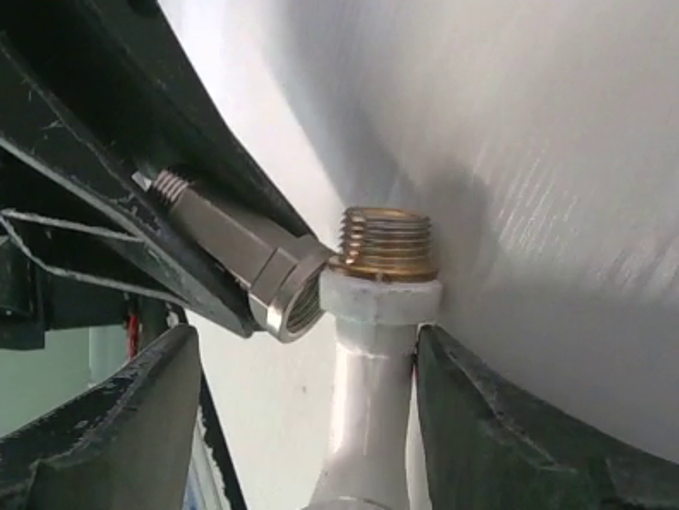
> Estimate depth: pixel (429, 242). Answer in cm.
Pixel (429, 242) has a depth from the camera of 16 centimeters.
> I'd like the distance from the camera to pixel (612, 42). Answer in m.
Pixel (612, 42) is at a depth of 0.11 meters.
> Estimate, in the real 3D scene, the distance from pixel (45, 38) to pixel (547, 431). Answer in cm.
The segment joining pixel (45, 38) and pixel (547, 431) has a length of 16 centimeters.
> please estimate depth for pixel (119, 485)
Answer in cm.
In this image, the depth of pixel (119, 485) is roughly 9 centimeters.
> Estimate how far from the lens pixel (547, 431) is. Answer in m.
Along the camera's viewing axis, pixel (547, 431) is 0.09 meters out.
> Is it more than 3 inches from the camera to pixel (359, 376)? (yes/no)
Yes
